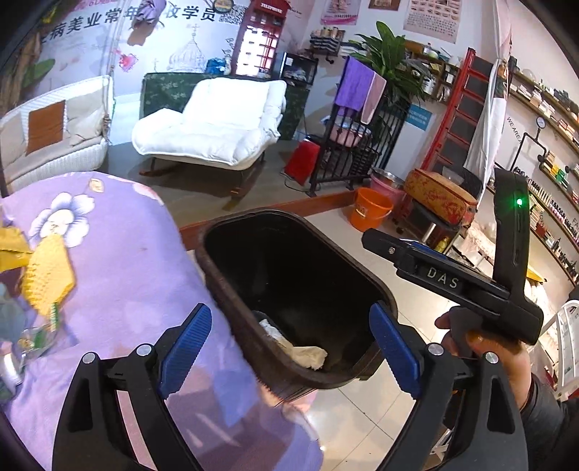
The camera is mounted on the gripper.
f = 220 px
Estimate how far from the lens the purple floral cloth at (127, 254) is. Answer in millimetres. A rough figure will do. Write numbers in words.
one hundred ninety-two millimetres
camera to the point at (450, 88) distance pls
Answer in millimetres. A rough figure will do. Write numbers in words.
one thousand one hundred forty-one millimetres
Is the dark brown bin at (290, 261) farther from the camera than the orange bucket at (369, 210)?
no
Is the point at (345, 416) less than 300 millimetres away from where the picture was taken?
no
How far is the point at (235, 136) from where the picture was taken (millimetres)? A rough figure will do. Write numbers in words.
one thousand ninety-one millimetres
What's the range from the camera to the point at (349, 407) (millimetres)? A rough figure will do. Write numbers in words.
six hundred fourteen millimetres
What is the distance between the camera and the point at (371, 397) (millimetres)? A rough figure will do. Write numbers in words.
six hundred fifty-one millimetres
